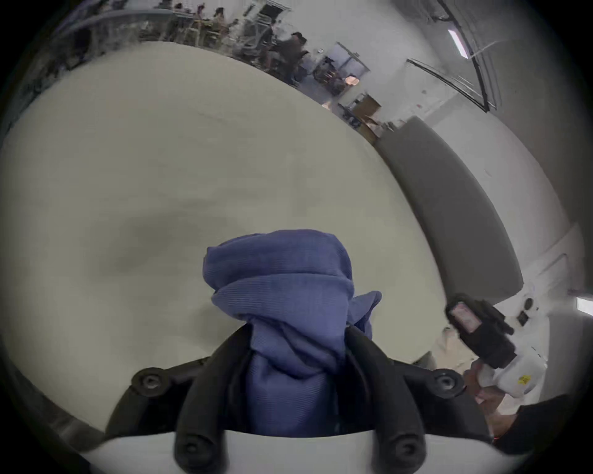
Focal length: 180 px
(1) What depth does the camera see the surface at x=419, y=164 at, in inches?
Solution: about 39.4 in
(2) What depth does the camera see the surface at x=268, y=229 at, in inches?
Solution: about 10.2 in
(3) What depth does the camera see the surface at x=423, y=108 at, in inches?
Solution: about 187.1 in
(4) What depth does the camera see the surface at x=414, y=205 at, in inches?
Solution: about 40.3 in
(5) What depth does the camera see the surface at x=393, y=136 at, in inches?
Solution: about 47.5 in
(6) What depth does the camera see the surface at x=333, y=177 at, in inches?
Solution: about 18.9 in
